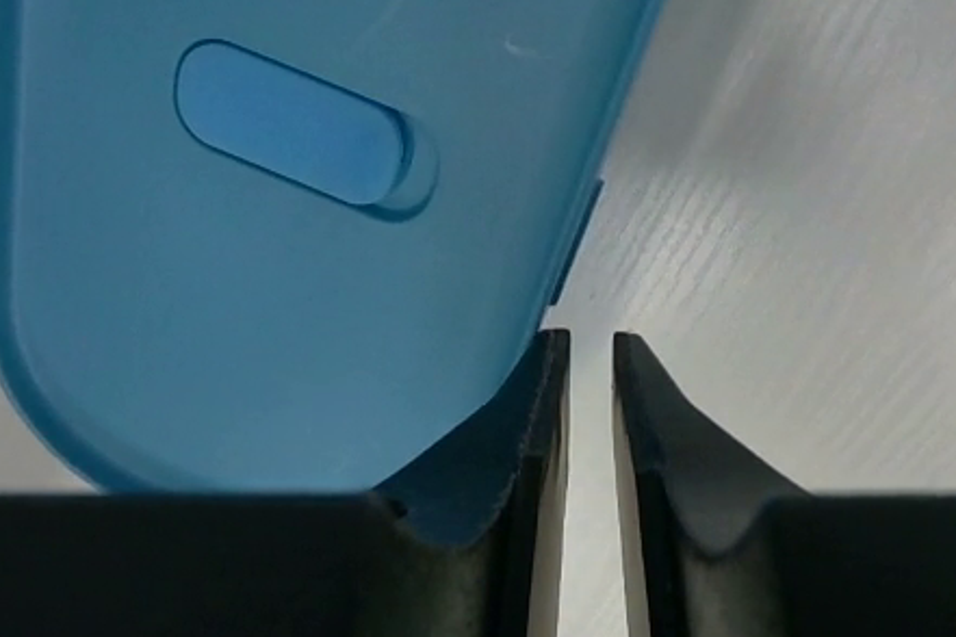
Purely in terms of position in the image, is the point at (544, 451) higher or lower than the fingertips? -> Lower
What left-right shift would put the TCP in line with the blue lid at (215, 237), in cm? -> Left 6.7 cm
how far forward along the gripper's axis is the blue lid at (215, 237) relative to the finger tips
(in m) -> About 0.018 m
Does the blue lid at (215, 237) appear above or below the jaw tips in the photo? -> Above
